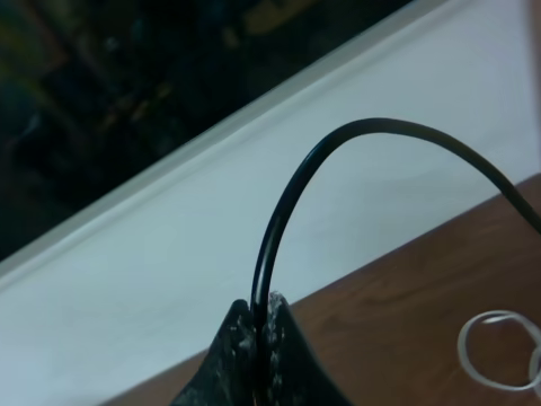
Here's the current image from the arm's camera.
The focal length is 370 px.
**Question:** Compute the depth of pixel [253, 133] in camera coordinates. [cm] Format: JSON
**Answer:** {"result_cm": 53}

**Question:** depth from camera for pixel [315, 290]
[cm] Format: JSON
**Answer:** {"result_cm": 73}

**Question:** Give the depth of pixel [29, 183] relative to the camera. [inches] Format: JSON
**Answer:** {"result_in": 36}

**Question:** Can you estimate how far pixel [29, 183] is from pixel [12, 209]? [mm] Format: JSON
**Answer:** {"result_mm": 96}

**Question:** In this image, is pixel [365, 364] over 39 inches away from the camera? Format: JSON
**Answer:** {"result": false}

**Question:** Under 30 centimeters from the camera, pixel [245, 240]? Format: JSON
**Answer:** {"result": false}

